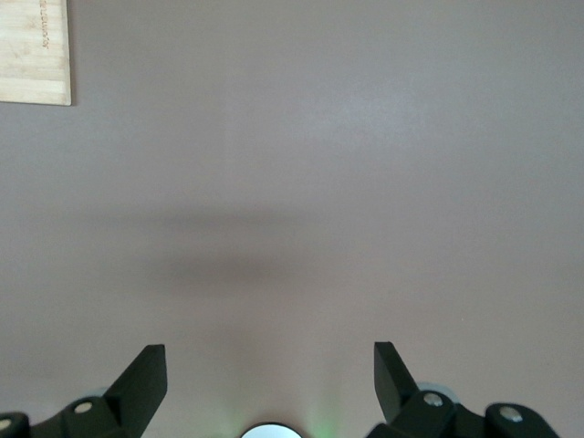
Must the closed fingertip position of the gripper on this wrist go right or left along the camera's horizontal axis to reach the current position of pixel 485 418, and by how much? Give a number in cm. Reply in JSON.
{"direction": "right", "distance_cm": 6.5}

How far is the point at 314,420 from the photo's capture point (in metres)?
0.68

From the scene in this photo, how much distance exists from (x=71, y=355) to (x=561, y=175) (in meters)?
0.94

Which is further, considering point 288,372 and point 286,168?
point 288,372

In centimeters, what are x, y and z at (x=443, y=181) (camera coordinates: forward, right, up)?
(58.7, 25.0, 6.6)

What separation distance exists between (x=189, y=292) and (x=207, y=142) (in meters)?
0.27

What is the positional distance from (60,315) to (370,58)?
0.71 m

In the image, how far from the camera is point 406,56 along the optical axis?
0.55 metres

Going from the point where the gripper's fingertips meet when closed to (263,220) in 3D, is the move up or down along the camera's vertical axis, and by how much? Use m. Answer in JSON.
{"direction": "up", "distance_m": 0.060}

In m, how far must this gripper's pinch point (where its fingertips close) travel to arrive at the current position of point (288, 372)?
0.55

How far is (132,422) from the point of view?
12.1cm

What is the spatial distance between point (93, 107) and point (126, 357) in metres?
0.46

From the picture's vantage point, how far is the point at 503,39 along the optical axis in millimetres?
543

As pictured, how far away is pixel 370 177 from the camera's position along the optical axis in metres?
0.59

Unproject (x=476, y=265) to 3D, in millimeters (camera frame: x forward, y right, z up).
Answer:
(612, 318, -78)

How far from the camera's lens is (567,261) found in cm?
60.5

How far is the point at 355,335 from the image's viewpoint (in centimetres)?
64.4

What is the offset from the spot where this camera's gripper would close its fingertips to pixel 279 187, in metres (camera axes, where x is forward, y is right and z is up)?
(0.435, -0.014, 0.115)

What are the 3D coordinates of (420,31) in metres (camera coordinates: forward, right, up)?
(0.546, 0.196, 0.295)

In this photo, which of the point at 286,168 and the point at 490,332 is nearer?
the point at 286,168

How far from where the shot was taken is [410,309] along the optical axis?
631 mm

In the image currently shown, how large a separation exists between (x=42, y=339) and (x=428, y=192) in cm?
76.1

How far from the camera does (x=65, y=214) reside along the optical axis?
0.62 m

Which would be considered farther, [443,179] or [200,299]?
[200,299]

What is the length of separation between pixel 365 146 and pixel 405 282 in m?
0.25
